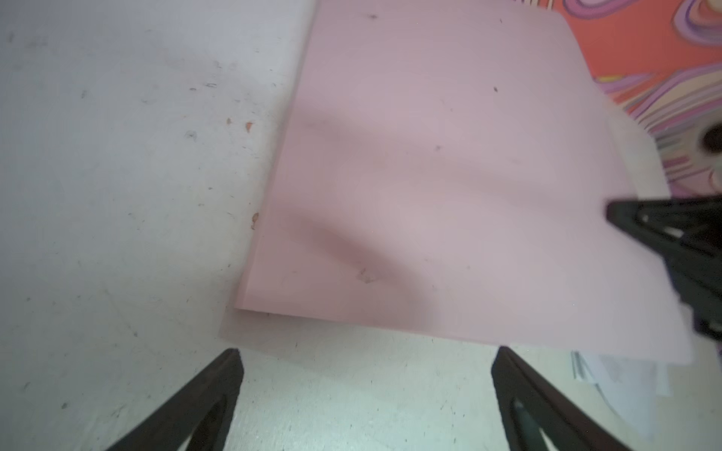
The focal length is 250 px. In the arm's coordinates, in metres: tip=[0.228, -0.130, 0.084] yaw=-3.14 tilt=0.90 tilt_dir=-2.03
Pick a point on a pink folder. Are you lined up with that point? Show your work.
Pink folder: pixel (449, 171)
Where the gripper would land if lowered straight down: (300, 344)
Gap right in the picture ≈ 0.079 m
Gap up in the picture ≈ 0.105 m
Picture right, in the arm's axes = (cos(yaw), sin(yaw)) = (cos(-3.14), sin(-3.14)) = (-1.000, -0.002)
Picture up, in the arm's axes = (-sin(yaw), cos(yaw)) = (0.002, -1.000)
Move = gap right * picture right + gap up * picture up = 0.079 * (-1.000, -0.002) + 0.105 * (0.002, -1.000) = (-0.079, -0.105) m
Goal = tip + move = (0.228, -0.130) + (-0.079, -0.105) = (0.149, -0.235) m
Distance to move = sqrt((-0.079)^2 + (-0.105)^2) = 0.131 m
Lined up (within 0.02 m)? 0.131 >= 0.02, so no
